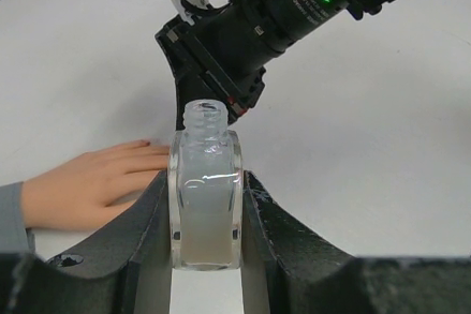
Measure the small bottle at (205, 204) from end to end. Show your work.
Physical span ~ 5.4 cm
Endpoints: (205, 100), (205, 269)
Apparent span = 269 - 100 = 169 px
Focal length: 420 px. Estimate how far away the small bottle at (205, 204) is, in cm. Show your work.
Distance from the camera = focal length * physical span / apparent span = 420 * 5.4 / 169 = 13.4 cm
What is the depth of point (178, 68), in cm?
36.0
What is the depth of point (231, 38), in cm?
33.3
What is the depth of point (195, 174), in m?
0.128
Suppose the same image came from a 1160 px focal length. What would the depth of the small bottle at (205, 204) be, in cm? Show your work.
Distance from the camera = focal length * physical span / apparent span = 1160 * 5.4 / 169 = 37.1 cm
